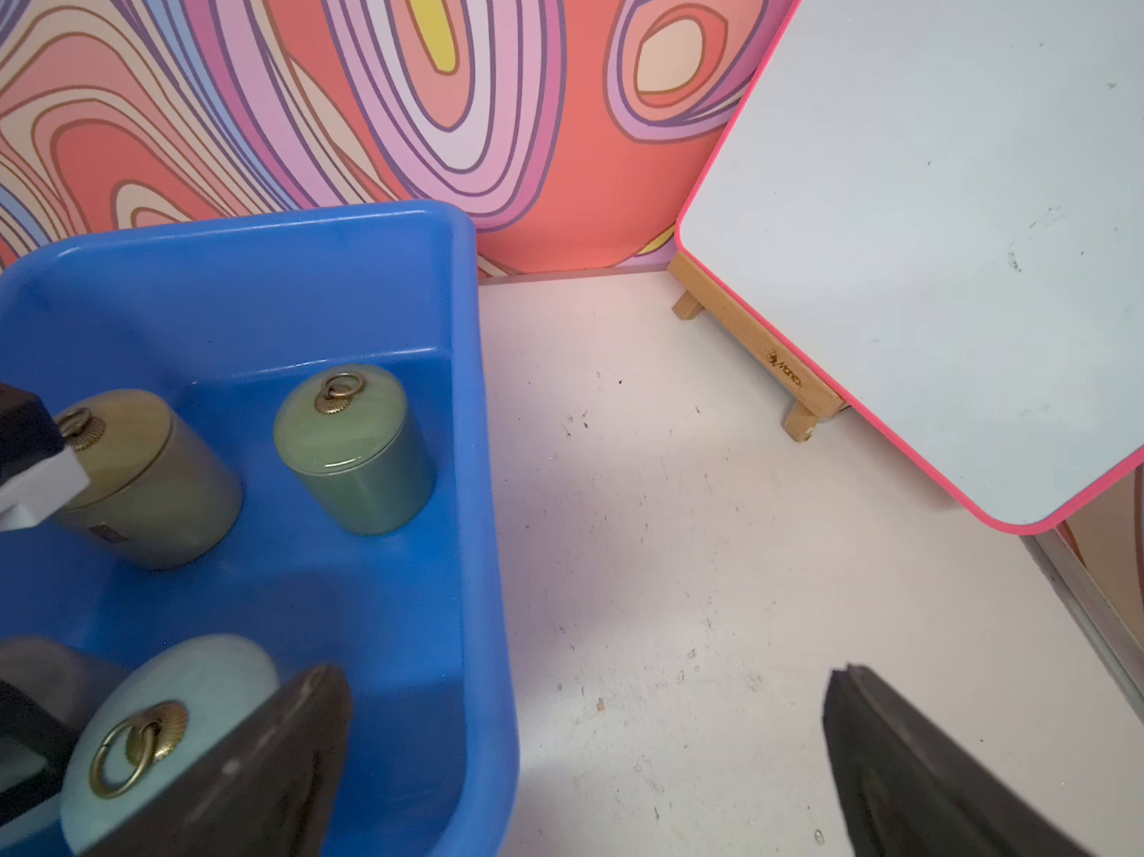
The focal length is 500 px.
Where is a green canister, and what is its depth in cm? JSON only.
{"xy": [350, 445], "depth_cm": 29.8}
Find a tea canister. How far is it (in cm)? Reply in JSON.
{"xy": [157, 503], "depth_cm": 30.3}
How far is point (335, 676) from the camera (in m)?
0.091
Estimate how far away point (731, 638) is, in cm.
31.8
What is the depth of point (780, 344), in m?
0.394
